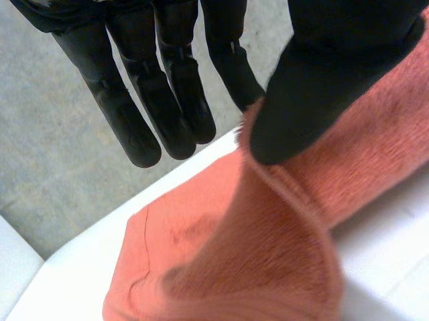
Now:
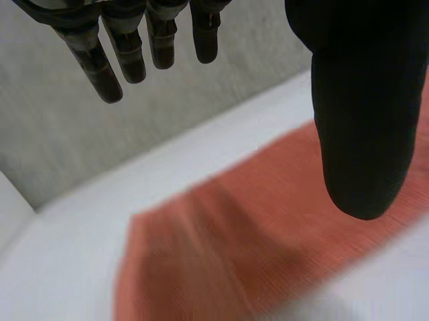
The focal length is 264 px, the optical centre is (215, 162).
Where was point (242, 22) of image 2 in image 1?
[249, 50]
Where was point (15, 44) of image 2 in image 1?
[29, 105]
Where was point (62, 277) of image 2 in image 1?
out of view
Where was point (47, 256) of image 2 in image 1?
out of view
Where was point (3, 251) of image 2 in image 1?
out of view
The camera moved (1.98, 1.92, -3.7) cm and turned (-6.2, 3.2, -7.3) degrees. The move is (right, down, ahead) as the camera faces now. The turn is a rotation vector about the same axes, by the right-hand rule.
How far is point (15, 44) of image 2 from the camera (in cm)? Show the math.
In image 1: (29, 105)
Lens distortion: small
Without the rotation = (29, 105) rotated by (6.2, -3.2, 7.3) degrees = (10, 45)
Parallax in x = 10 - 15 = -5 px, too small to triangulate
Depth by eye ≈ 52.3 cm
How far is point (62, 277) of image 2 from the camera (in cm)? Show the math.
In image 1: out of view, so can't triangulate
Depth by eye ≈ 30.4 cm
